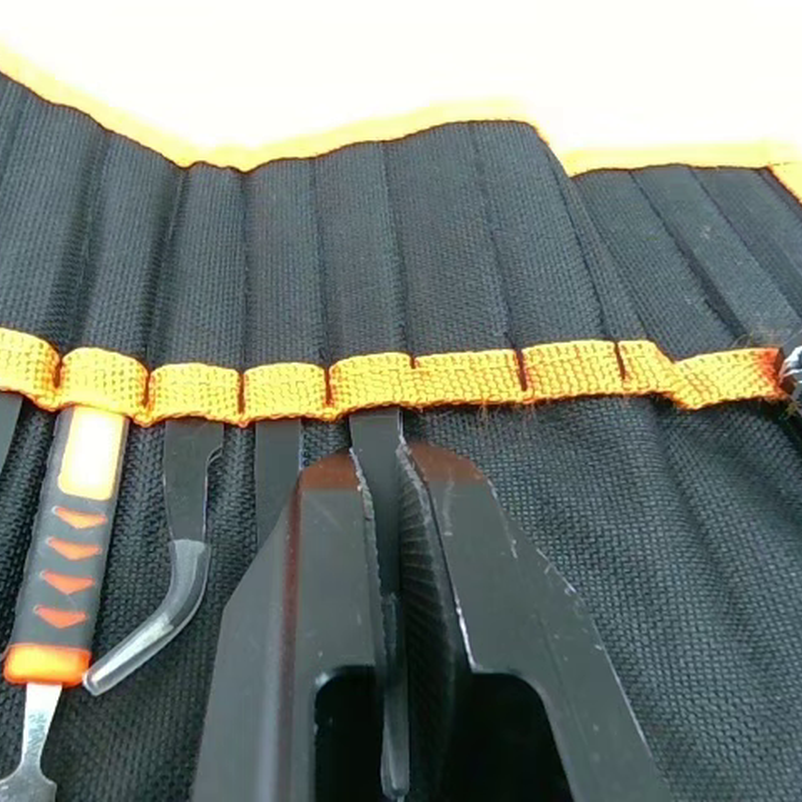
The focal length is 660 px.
Along its longest axis, the orange-and-black grip at pixel (49, 650) measures four centimetres.
The range from the camera to the orange-and-black grip at pixel (49, 650) is eight centimetres.
In reality, the orange-and-black grip at pixel (49, 650) is one centimetre wide.
